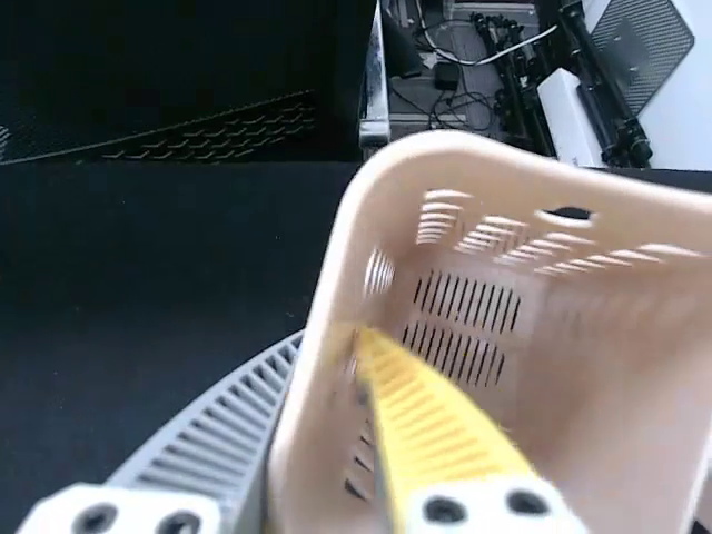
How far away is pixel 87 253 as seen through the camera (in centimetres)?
24.8

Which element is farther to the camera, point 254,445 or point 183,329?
point 183,329

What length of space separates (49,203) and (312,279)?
14.1 centimetres

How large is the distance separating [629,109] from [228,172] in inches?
43.54

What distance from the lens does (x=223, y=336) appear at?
232mm

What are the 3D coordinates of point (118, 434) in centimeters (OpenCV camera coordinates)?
(-9.3, 7.2, 21.0)

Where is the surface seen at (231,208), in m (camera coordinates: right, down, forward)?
(-0.059, -0.027, 0.265)

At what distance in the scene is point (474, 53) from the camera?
147.4 cm

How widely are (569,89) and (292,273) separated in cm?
117.3

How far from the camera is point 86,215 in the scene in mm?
258

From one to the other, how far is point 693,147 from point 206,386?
1.081 metres

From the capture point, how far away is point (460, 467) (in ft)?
0.269

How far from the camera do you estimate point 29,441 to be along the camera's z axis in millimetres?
207

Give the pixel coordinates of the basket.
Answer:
[579, 368]

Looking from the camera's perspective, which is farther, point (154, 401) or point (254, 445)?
point (154, 401)

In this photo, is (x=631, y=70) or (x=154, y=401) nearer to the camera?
(x=154, y=401)

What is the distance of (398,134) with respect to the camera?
4.377ft

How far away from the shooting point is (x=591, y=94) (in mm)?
1171
